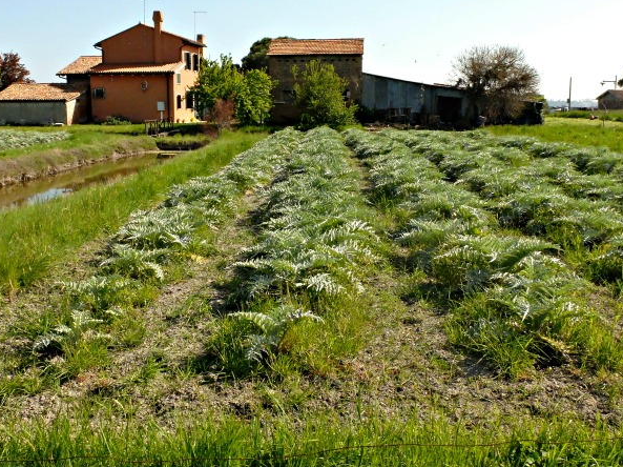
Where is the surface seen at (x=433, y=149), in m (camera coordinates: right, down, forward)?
(4.40, -3.03, 20.40)

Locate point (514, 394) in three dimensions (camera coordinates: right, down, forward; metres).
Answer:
(1.48, 1.17, 4.18)

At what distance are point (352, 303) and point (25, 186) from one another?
749 inches

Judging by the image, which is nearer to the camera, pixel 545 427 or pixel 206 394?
pixel 545 427

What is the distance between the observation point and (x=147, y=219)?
30.1 feet

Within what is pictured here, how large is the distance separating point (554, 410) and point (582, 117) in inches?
2283

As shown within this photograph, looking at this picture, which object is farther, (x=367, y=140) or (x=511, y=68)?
(x=511, y=68)

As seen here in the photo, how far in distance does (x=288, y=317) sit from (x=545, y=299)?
7.27ft

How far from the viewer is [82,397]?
4.31m

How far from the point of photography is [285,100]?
146ft

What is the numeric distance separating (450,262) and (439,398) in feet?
9.56

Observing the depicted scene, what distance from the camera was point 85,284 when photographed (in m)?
5.95

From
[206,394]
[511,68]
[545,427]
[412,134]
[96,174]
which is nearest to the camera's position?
[545,427]

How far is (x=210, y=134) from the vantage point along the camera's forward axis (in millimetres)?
37422

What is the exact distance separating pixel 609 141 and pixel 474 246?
68.4ft

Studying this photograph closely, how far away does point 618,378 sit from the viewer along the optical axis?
438 cm

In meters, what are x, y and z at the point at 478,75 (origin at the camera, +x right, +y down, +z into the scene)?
(12.77, -12.13, 43.18)

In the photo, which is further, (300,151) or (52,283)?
(300,151)

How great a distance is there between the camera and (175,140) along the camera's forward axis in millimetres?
34940

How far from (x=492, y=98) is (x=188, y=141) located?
930 inches

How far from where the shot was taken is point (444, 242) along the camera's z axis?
739 centimetres

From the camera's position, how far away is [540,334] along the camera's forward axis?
4.82 meters

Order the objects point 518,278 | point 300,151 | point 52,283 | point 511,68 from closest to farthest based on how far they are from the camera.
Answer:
point 518,278 < point 52,283 < point 300,151 < point 511,68
